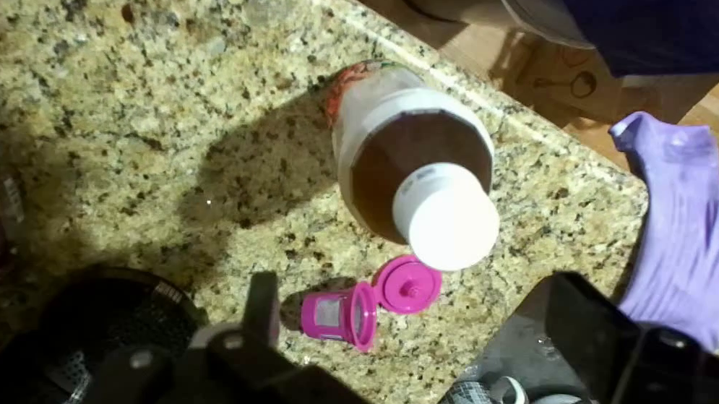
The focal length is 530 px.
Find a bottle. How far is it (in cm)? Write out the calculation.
Location: (410, 136)
Edges: (371, 231), (455, 99)
Size in pixels = √((455 − 371)² + (231 − 99)²) = 156 px
Real size ≈ 6.2 cm
Depth = focal length × real size ÷ size in pixels = 530 × 6.2 ÷ 156 = 21.1 cm
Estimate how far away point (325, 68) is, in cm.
34.7
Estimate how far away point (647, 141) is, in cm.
41.8
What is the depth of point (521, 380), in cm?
65.9
